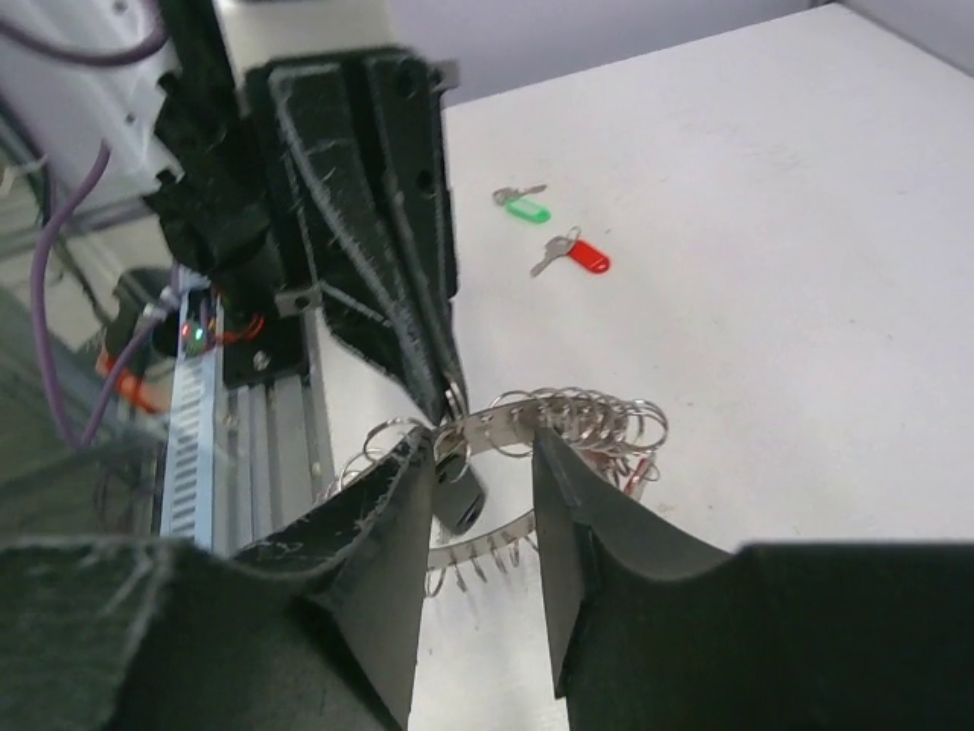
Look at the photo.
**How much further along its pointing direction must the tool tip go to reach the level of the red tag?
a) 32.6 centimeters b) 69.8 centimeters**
a

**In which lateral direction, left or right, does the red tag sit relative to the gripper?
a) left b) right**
b

